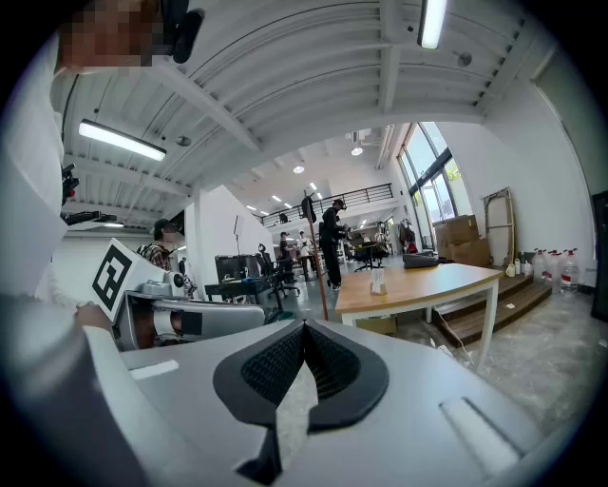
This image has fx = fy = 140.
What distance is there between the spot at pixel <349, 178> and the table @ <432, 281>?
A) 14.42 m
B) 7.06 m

B

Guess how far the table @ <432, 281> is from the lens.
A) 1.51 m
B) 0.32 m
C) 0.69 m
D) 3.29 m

C

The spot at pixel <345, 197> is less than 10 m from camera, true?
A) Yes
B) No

A

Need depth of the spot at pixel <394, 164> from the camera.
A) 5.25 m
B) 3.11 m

A

